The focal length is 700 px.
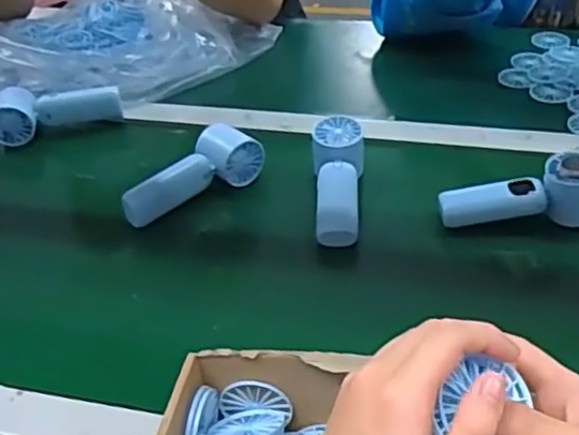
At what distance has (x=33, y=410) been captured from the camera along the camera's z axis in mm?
530

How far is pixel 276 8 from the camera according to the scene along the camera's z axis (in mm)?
1063

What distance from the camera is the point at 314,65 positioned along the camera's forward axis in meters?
1.207

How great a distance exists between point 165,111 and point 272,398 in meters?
0.521

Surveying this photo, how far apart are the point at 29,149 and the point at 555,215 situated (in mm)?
620

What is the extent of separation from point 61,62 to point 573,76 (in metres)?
0.659

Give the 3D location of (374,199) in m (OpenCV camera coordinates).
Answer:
(0.088, -0.018, 0.726)

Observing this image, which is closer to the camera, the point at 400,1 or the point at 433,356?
the point at 433,356

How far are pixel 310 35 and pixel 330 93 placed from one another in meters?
0.105

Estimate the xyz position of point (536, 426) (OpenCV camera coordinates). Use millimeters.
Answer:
(112, 94, 314)

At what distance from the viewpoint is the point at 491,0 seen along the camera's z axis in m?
0.903

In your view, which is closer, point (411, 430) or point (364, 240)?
point (411, 430)

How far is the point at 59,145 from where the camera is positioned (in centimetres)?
89.1

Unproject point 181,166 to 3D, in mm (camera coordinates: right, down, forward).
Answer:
(-112, -53, 732)

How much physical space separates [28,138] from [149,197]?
0.247 metres

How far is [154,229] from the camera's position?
73.8cm

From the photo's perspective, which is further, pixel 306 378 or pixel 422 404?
pixel 306 378

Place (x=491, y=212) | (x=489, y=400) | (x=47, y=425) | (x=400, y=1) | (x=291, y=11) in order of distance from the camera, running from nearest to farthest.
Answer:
(x=489, y=400)
(x=47, y=425)
(x=491, y=212)
(x=400, y=1)
(x=291, y=11)

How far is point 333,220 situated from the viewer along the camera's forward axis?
663 mm

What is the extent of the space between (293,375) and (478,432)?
17.2 cm

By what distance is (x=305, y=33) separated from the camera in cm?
118.6

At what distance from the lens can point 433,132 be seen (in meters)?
0.782

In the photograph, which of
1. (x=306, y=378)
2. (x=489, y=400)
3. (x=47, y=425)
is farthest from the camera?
(x=47, y=425)
